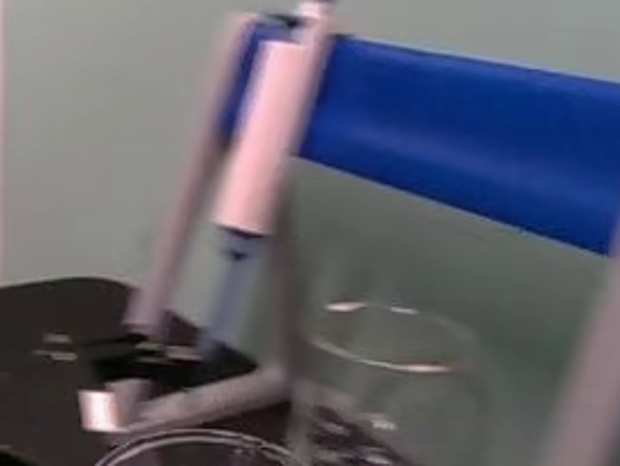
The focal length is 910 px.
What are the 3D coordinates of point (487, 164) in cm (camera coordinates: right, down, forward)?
(7.7, -3.0, 42.4)

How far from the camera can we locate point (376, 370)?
0.464 metres

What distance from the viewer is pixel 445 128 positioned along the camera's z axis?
0.441 m

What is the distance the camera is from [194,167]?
1.773ft

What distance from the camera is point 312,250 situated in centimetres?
66.7

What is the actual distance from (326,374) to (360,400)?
0.022 metres

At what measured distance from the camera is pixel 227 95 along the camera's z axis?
1.735 ft

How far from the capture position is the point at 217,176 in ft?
1.785

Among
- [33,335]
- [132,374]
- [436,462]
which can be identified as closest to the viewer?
[132,374]

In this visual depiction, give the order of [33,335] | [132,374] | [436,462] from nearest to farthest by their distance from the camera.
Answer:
[132,374] → [436,462] → [33,335]

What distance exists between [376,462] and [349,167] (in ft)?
0.536

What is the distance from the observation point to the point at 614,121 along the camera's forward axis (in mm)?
389

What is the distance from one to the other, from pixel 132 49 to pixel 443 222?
36.9 centimetres

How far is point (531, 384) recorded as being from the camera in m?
0.543

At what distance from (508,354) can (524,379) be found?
0.017m

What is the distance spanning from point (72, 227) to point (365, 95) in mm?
533

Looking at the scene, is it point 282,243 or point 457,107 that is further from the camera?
point 282,243

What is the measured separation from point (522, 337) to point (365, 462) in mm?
122

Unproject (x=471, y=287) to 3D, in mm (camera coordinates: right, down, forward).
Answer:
(95, 33, 569)

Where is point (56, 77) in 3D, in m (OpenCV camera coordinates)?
(-0.262, -0.162, 0.917)

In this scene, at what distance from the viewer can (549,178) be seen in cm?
40.3

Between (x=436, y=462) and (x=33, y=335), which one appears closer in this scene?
(x=436, y=462)

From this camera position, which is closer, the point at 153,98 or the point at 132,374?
the point at 132,374
